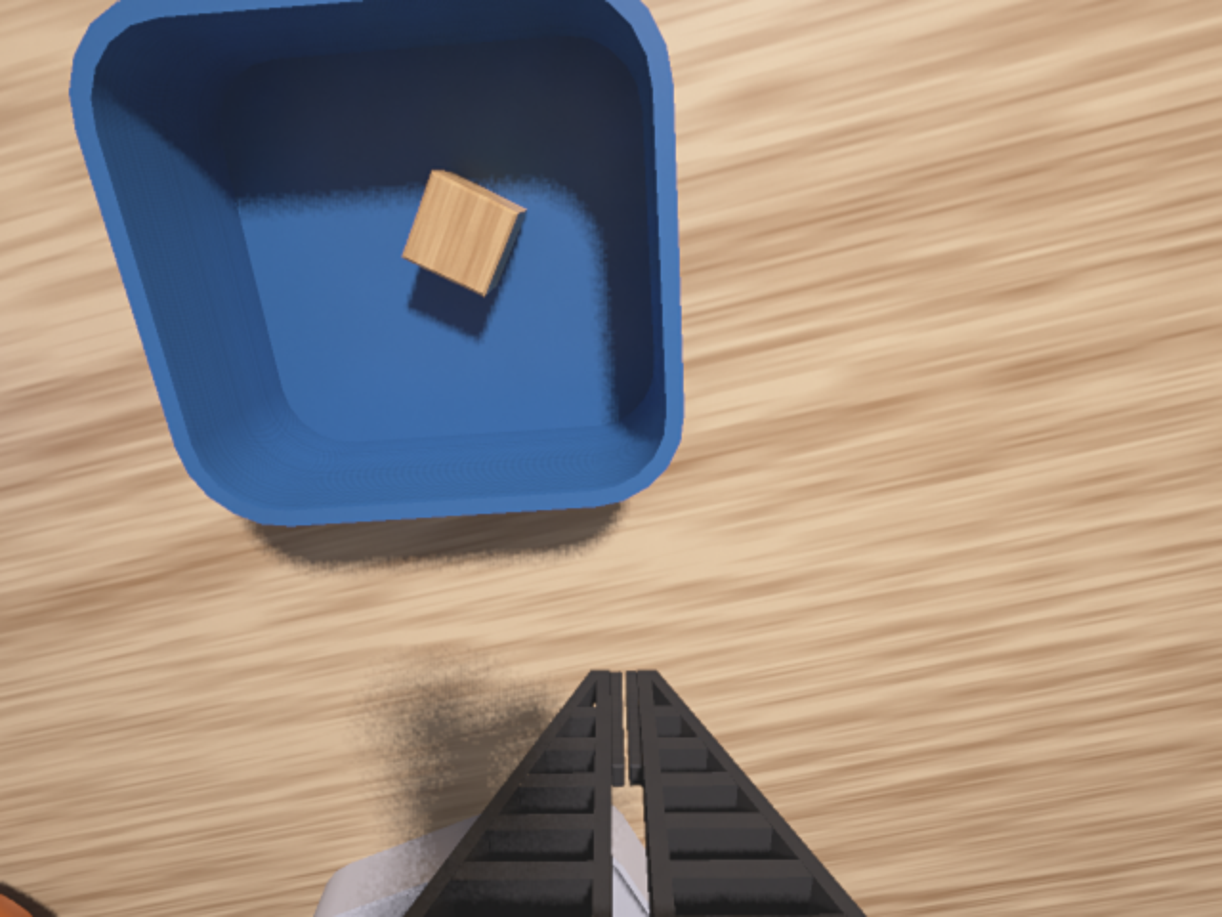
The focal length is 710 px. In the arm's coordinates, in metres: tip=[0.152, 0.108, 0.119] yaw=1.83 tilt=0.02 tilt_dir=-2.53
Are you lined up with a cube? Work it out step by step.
Cube: at (463, 232)
Going straight down, the gripper lands at: (617, 442)
Error right in the image: about -0.050 m
Error up in the image: about 0.084 m
Image right, in the arm's axes = (cos(yaw), sin(yaw)) = (cos(1.83), sin(1.83)) = (-0.256, 0.967)
Image up, in the arm's axes = (-sin(yaw), cos(yaw)) = (-0.967, -0.256)
Move = error right * image right + error up * image up = -0.050 * (-0.256, 0.967) + 0.084 * (-0.967, -0.256) = (-0.068, -0.070) m
Target = tip + move = (0.152, 0.108) + (-0.068, -0.070) = (0.084, 0.038) m
Length of the move = sqrt((-0.068)^2 + (-0.070)^2) = 0.098 m
Lined up (within 0.02 m)? 0.098 >= 0.02, so no
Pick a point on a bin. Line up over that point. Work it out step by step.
Bin: at (310, 220)
Going straight down, the gripper lands at: (617, 442)
Error right in the image: about -0.111 m
Error up in the image: about 0.086 m
Image right, in the arm's axes = (cos(yaw), sin(yaw)) = (cos(1.83), sin(1.83)) = (-0.256, 0.967)
Image up, in the arm's axes = (-sin(yaw), cos(yaw)) = (-0.967, -0.256)
Move = error right * image right + error up * image up = -0.111 * (-0.256, 0.967) + 0.086 * (-0.967, -0.256) = (-0.055, -0.129) m
Target = tip + move = (0.152, 0.108) + (-0.055, -0.129) = (0.097, -0.021) m
Length of the move = sqrt((-0.055)^2 + (-0.129)^2) = 0.140 m
Lined up before the move (within 0.02 m)? 0.140 >= 0.02, so no
